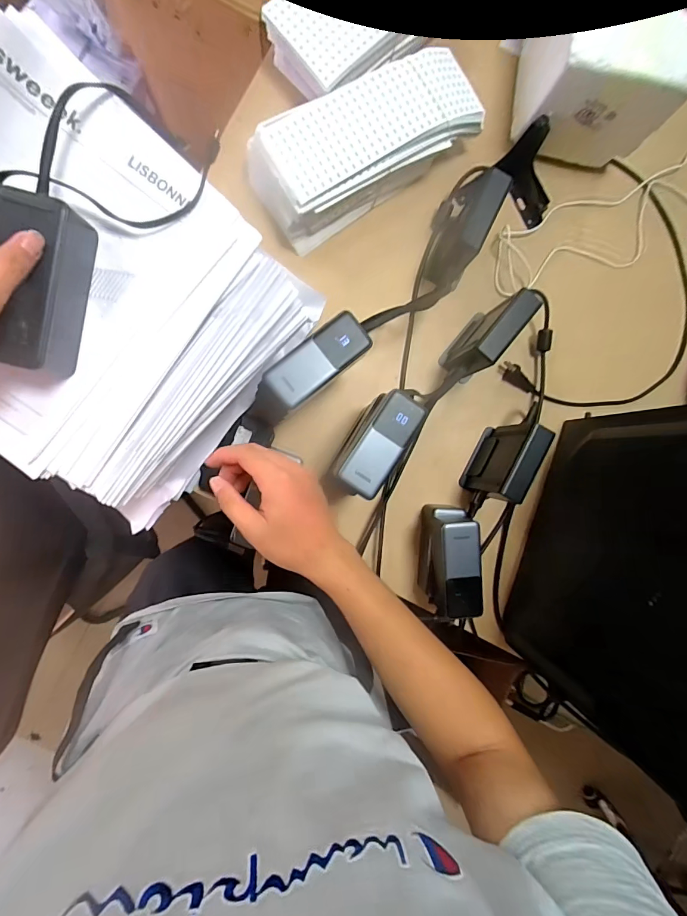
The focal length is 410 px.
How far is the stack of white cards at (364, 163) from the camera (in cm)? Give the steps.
Opposite edges: (261, 205), (462, 70)
Actual span ≈ 34.0 cm
Span in pixels = sqrt((462 - 261)^2 + (205 - 70)^2) = 242 px
Distance = focal length * actual span / span in pixels = 410 * 34.0 / 242 = 57.6 cm
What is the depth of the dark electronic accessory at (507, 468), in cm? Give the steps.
Opposite edges: (524, 423), (487, 496)
Actual span ≈ 11.8 cm
Span in pixels = sqrt((524 - 487)^2 + (496 - 423)^2) = 82 px
Distance = focal length * actual span / span in pixels = 410 * 11.8 / 82 = 59.0 cm
